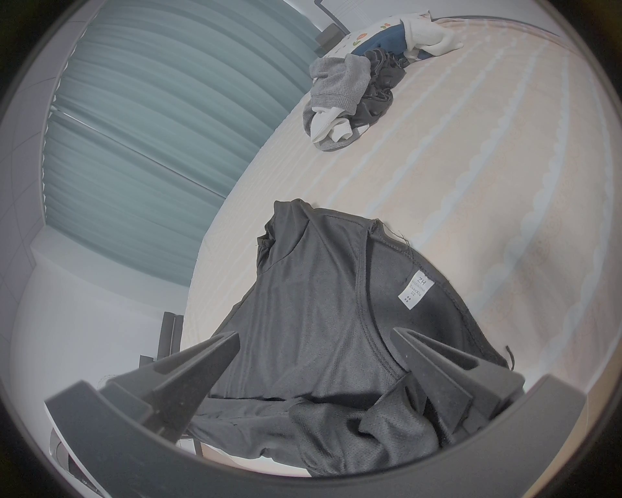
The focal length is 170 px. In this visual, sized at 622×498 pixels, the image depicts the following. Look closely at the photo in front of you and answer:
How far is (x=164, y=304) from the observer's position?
5.775ft

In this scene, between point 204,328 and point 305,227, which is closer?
point 305,227

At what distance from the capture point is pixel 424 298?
121 mm

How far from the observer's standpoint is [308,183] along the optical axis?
0.335 meters

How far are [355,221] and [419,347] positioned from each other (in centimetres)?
15.5

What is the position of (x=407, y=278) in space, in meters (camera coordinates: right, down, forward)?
(0.089, 0.026, 0.142)

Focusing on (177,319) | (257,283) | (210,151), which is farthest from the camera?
(177,319)

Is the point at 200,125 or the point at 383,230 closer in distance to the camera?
the point at 383,230

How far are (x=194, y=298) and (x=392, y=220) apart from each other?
1.045 meters

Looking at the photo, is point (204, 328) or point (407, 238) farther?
point (204, 328)

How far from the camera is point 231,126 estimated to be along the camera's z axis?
1138 mm

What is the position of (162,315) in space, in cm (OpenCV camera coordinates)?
(-194.0, 86.8, 165.8)

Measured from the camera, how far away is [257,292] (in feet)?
0.986

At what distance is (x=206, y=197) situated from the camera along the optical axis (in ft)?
4.839

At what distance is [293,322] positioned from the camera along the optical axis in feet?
0.699

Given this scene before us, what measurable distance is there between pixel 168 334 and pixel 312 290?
246.6 cm

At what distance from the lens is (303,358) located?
0.178m

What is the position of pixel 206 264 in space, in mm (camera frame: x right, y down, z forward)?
(-587, 83, 853)

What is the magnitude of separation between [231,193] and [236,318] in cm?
108.4

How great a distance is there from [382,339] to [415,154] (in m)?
0.218

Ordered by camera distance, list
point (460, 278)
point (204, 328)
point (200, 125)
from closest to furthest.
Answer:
1. point (460, 278)
2. point (204, 328)
3. point (200, 125)

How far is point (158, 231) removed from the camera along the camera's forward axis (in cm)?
150.6

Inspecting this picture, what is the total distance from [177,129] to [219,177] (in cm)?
58.6
